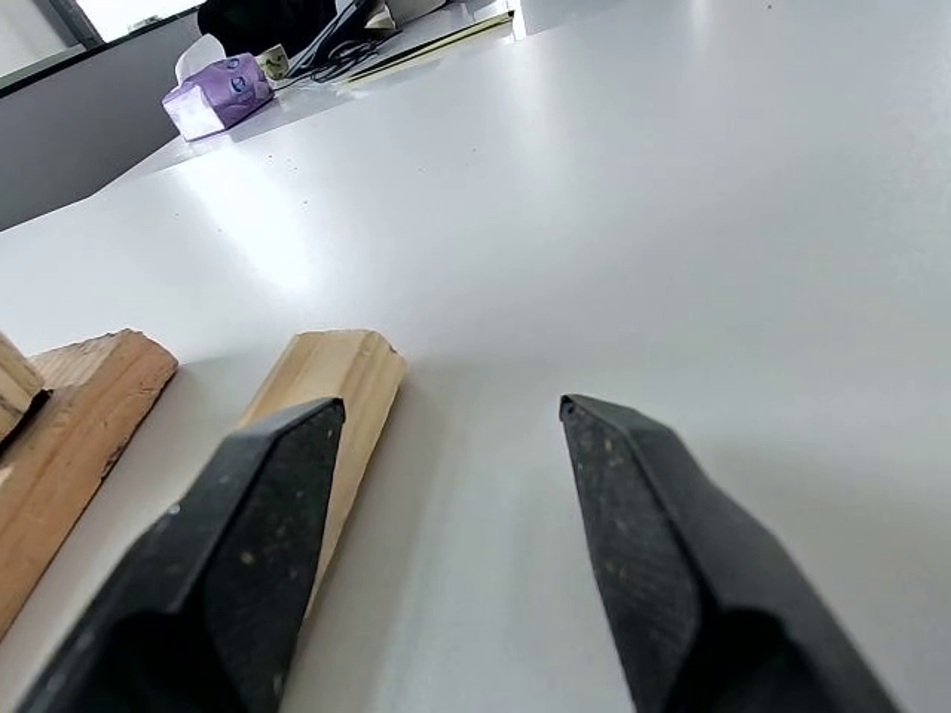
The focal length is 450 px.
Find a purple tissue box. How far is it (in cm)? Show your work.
Location: (216, 97)
Edge pixels: (175, 123), (261, 69)
Apparent size = √((261 - 175)² + (123 - 69)²) = 102 px
True size ≈ 14.5 cm
Depth = focal length · true size / apparent size = 450 · 14.5 / 102 = 64.0 cm
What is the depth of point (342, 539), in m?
0.10
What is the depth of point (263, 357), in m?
0.17
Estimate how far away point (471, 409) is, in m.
0.12
